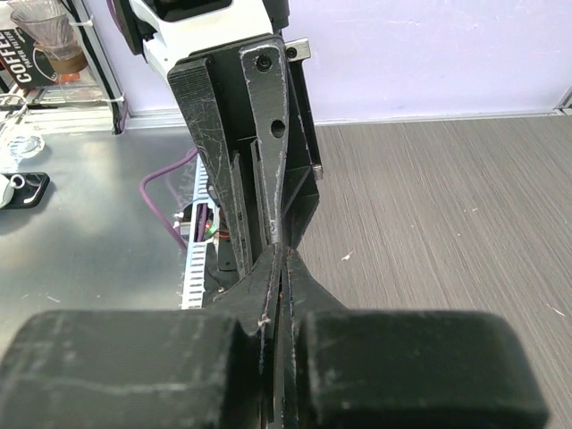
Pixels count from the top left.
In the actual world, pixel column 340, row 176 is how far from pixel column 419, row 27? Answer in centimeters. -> 32.3 cm
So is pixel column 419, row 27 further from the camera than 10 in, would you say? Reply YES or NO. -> YES
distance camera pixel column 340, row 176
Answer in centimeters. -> 63.6 cm
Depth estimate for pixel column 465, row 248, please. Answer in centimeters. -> 53.9 cm
